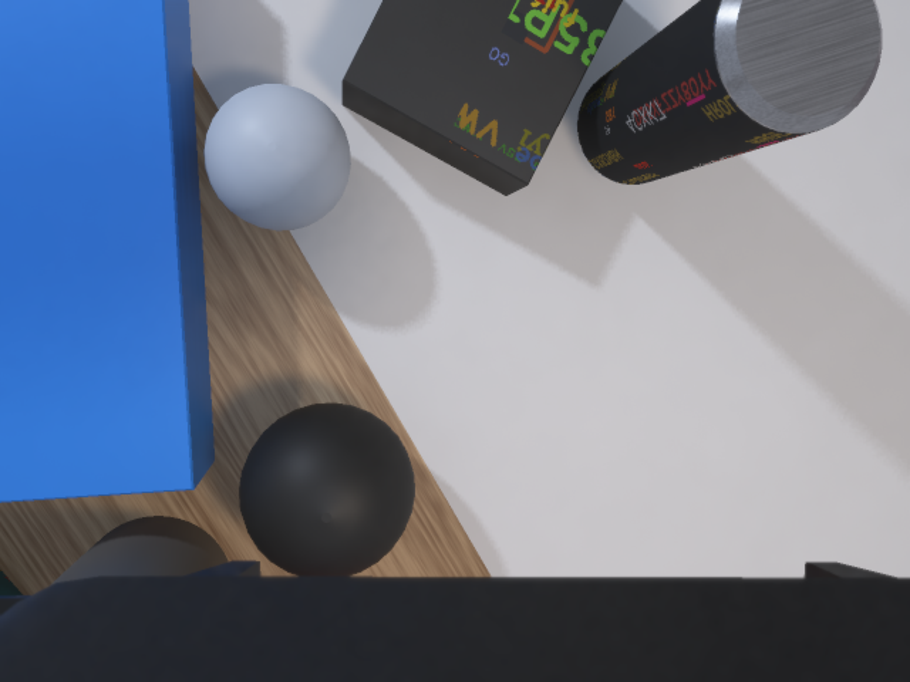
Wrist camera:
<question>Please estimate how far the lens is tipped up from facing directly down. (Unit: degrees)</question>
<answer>10°</answer>
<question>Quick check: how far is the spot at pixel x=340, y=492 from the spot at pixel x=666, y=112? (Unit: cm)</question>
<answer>17.6 centimeters</answer>
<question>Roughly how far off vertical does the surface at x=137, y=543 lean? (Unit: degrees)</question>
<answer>2°</answer>
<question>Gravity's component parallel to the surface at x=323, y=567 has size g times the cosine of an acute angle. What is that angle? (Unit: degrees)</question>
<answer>49°</answer>
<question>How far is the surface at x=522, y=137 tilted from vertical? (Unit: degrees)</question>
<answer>90°</answer>
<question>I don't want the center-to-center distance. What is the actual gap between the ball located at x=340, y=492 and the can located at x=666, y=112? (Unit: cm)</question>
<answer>14.7 centimeters</answer>
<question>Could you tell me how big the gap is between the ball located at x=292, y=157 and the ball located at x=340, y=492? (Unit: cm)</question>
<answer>7.1 centimeters</answer>
